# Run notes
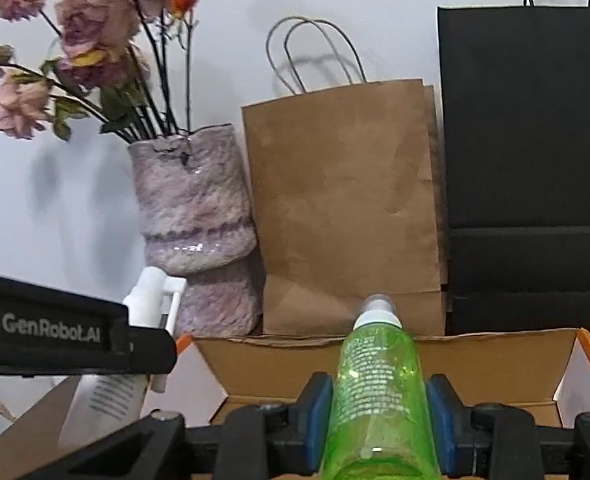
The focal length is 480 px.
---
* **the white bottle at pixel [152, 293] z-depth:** 22.0 centimetres
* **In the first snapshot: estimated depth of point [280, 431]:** 9.7 centimetres
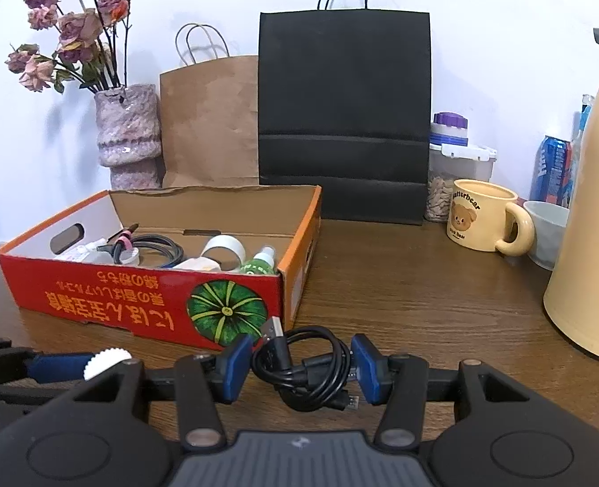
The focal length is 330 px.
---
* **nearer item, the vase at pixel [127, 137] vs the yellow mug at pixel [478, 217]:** the yellow mug
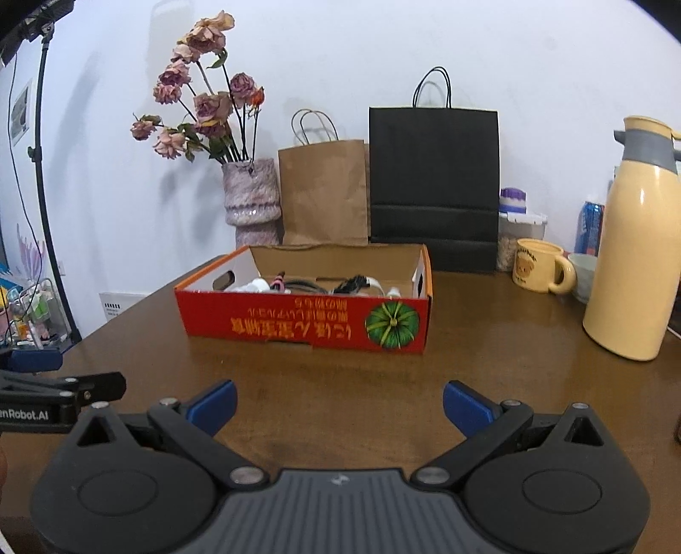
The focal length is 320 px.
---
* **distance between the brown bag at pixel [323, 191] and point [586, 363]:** 58.6 centimetres
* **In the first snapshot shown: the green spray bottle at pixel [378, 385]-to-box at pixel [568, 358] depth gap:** 19.6 centimetres
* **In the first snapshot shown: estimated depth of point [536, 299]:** 39.9 centimetres
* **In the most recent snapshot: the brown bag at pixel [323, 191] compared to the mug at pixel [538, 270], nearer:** the mug
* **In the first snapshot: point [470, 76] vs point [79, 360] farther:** point [470, 76]
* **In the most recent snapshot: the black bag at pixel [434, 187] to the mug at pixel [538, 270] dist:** 24.7 centimetres
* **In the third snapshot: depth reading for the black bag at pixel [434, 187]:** 55.1 centimetres
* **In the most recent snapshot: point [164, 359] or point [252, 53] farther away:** point [252, 53]
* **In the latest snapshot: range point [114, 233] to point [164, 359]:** 91.6 centimetres
